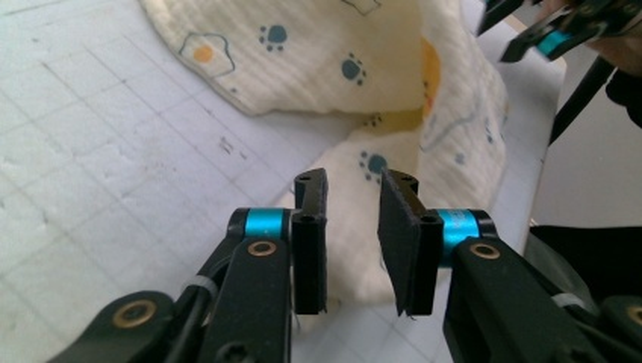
- I want the one farther from the camera, pixel (321, 59) or pixel (221, 152).
- pixel (321, 59)
- what depth is the cloth seen at (318, 61) at
- approx. 19 cm
- Depth to pixel (196, 106), please.
- approx. 16 cm
- How much more distant than pixel (111, 244) is pixel (368, 236)?
- approx. 4 cm
